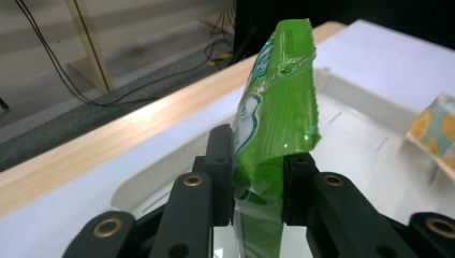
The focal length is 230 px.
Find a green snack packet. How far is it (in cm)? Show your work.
Position in the image: (275, 119)
Endpoints: (234, 139), (319, 138)
Apparent size = √((319 − 234)² + (139 − 138)²) = 85 px
Real size ≈ 3.1 cm
Depth = focal length × real size / apparent size = 230 × 3.1 / 85 = 8.4 cm
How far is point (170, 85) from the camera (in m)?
1.468
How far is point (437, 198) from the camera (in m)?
0.231
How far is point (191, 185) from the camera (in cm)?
6.9
